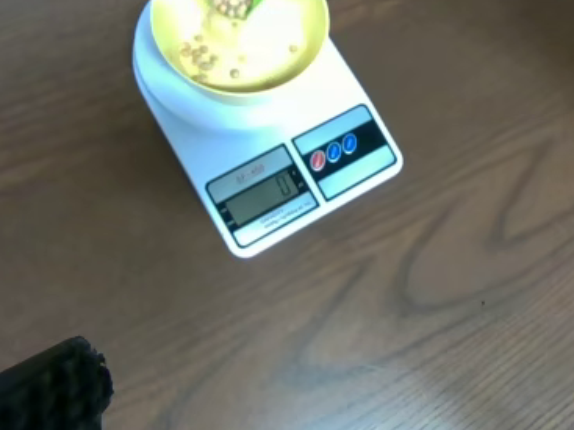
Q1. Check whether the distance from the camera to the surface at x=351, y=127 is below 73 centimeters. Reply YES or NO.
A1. YES

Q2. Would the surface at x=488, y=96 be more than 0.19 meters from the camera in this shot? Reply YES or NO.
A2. YES

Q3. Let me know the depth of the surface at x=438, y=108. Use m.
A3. ~0.422 meters

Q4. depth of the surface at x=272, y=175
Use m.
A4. ~0.383 meters

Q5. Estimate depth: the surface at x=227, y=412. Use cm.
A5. ~36.3 centimeters

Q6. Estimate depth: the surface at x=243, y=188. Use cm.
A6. ~38.0 centimeters

